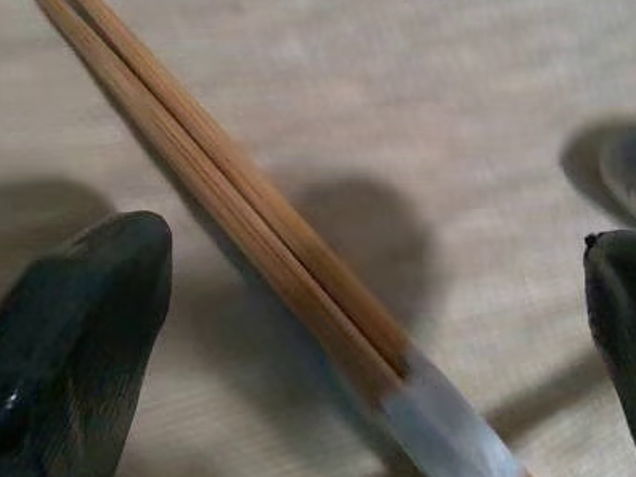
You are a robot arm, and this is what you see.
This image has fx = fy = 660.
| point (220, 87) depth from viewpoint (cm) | 15.2 |
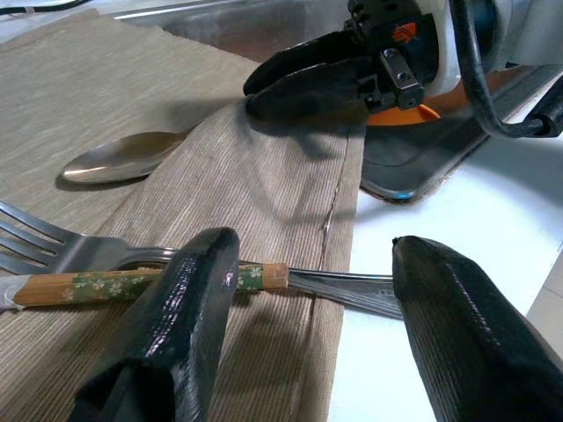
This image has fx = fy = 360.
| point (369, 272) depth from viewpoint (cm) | 16.0 |
